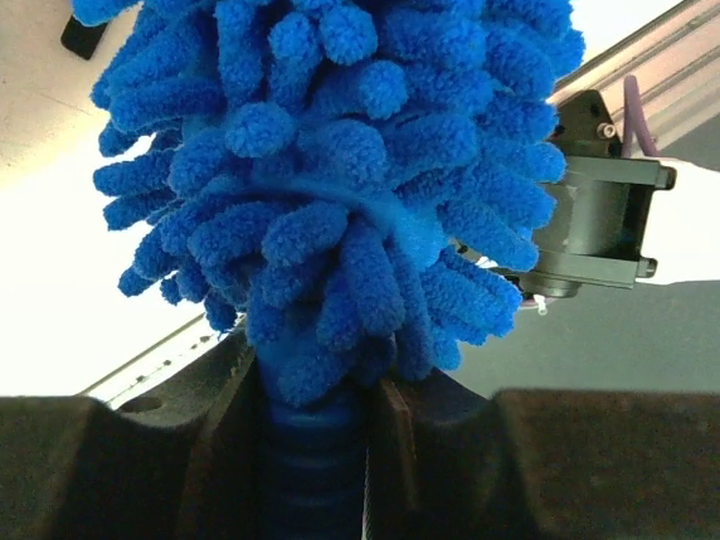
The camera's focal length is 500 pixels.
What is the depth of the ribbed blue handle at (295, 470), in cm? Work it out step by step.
Actual size ≈ 2.2 cm
Endpoints: (258, 470), (364, 470)
Size in pixels = 364 - 258 = 106 px
Depth = focal length × actual size / size in pixels = 500 × 2.2 / 106 = 10.4 cm
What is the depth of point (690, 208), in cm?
24.2
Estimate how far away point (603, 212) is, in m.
0.252
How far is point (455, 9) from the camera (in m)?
0.084
